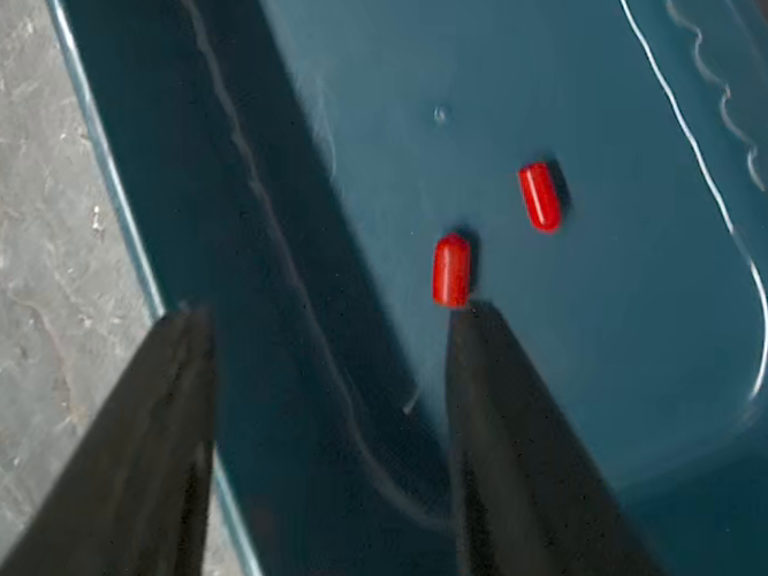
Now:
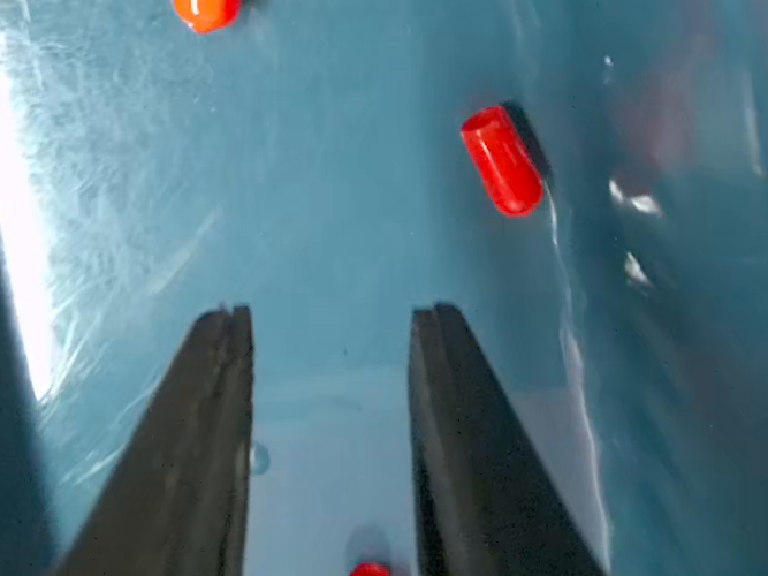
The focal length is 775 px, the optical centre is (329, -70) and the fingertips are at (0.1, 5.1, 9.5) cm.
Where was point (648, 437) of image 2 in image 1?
[671, 26]
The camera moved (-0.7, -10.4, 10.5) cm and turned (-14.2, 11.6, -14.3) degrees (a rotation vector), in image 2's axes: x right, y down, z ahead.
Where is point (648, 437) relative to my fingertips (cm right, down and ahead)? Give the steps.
Match in image 1: (671, 26)
Lens distortion: small
Without the rotation = (671, 26) rotated by (14.2, -11.6, 14.3) degrees = (487, -108)
Shift in y = -108 - 437 = -545 px
Pixels from centre = -108 - (-70) = -38 px
Depth = (focal length * move down - pixels from centre * move ahead) / shift = (775 * (-10.4) - (-38) * 10.5) / (-545) = (-8060 - (-399)) / (-545) = -7661 / (-545) = 14.1 cm
Right of the camera ~ 5.8 cm
Down from the camera ~ 8.6 cm
Offset = (right, down, depth) - fingertips = (5.8, 8.6, 14.1) - (0.1, 5.1, 9.5) = (5.7, 3.5, 4.6) cm
Between the fingers? no
